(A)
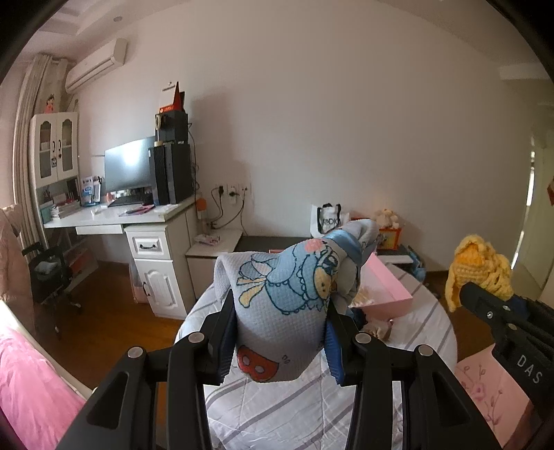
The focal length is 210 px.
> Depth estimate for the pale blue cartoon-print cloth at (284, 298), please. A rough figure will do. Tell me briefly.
9cm.
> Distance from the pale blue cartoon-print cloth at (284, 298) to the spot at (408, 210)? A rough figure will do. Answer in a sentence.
They're about 184cm apart.
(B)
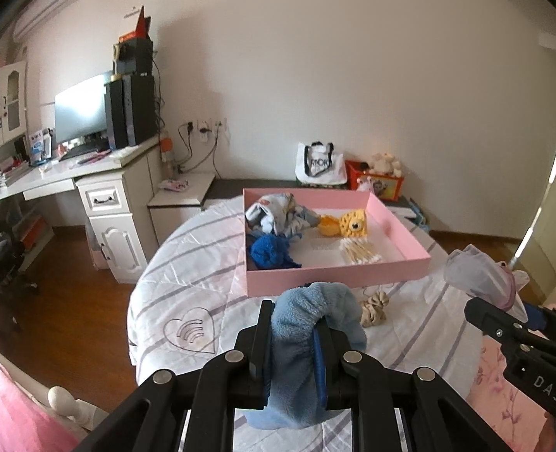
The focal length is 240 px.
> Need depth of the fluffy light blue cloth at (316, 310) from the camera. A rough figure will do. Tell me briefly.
Estimated at 10cm.
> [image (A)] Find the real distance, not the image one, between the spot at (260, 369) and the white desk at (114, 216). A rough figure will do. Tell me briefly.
142cm
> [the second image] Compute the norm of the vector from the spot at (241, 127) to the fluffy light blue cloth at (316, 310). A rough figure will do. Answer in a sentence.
I get 138cm.
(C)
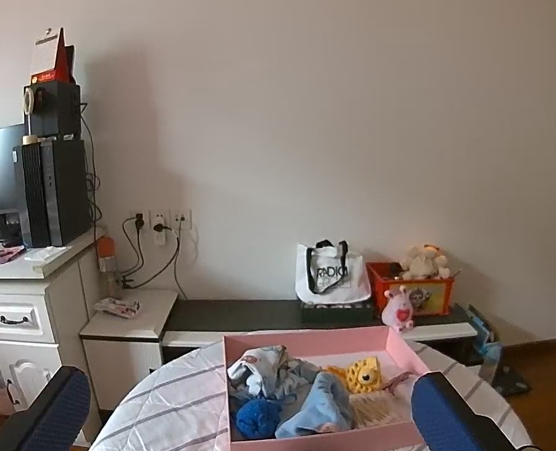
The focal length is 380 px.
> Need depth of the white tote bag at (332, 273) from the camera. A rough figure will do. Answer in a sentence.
That's 146cm.
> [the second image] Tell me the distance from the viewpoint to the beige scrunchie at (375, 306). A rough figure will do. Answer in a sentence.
The depth is 27cm.
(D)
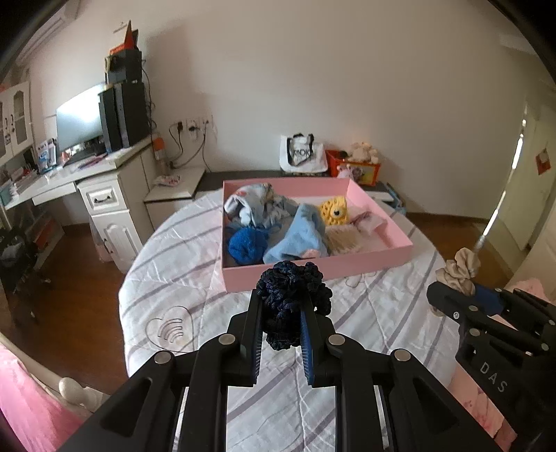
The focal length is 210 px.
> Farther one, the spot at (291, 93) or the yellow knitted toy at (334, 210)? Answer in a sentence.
That's the spot at (291, 93).
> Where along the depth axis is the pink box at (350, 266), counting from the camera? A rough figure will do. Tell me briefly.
Approximately 29cm.
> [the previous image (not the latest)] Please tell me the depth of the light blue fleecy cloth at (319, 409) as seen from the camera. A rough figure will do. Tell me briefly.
About 37cm from the camera.
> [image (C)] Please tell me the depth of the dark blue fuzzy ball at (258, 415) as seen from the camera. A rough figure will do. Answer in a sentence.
That's 39cm.
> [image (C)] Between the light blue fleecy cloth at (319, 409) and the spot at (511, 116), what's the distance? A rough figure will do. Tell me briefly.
Roughly 176cm.
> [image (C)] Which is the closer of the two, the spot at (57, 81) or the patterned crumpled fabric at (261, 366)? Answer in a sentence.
Pretty sure it's the patterned crumpled fabric at (261, 366).
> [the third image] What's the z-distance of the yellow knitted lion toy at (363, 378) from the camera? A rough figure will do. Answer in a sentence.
The yellow knitted lion toy at (363, 378) sits about 48cm away.
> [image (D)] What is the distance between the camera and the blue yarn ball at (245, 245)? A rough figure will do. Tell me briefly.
Maybe 27cm.
